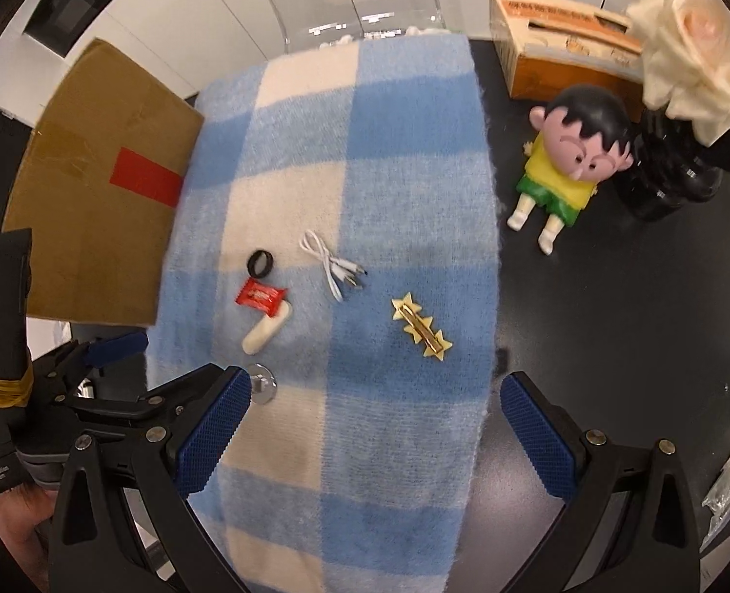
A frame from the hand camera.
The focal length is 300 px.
### Figure out whether the spot at pixel (593, 153) or the cartoon doll seen at (566, 164) is nearer the camera. Tell me briefly.
Looks like the spot at pixel (593, 153).

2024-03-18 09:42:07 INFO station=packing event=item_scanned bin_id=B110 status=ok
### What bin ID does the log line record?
The log line records bin ID B110.

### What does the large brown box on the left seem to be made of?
Cardboard

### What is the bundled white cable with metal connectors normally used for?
Charging or connecting devices

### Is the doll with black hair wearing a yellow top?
Yes, it is.

### what is distance of the hair clip seen at (420, 327) to the camera
A rough figure will do. Tell me briefly.
Looks like 223 millimetres.

